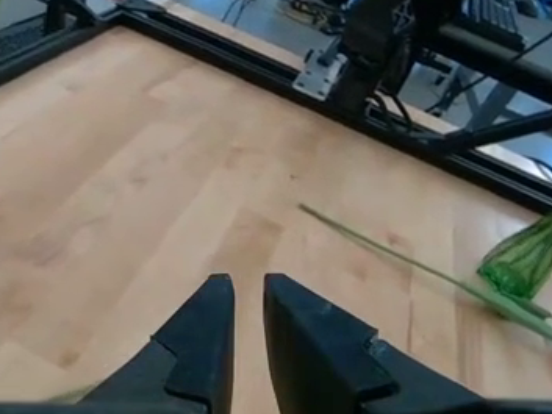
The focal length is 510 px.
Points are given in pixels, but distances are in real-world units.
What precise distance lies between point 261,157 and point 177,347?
0.549m

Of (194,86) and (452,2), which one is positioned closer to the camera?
(194,86)

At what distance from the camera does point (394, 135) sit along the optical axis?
0.756 metres

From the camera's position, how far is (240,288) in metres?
0.439

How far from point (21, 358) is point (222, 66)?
546 millimetres

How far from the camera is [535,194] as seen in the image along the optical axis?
77.9 cm

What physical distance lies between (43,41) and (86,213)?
0.294 metres

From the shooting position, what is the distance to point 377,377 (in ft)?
0.215

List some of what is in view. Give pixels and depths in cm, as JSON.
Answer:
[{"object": "small green vase", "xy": [530, 249], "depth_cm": 56.8}]

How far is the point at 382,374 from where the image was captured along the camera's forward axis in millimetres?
66

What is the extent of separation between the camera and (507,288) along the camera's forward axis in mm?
582

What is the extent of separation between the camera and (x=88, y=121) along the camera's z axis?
1.763ft

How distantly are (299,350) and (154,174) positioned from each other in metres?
0.456

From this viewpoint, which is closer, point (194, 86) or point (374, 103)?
point (194, 86)

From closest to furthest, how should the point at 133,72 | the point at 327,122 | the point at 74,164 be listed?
the point at 74,164 < the point at 133,72 < the point at 327,122

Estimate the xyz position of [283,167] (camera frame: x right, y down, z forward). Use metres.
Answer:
(0.007, -0.046, 0.612)

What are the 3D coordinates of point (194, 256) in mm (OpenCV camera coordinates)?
(-73, 45, 446)

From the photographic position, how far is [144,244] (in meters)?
0.434
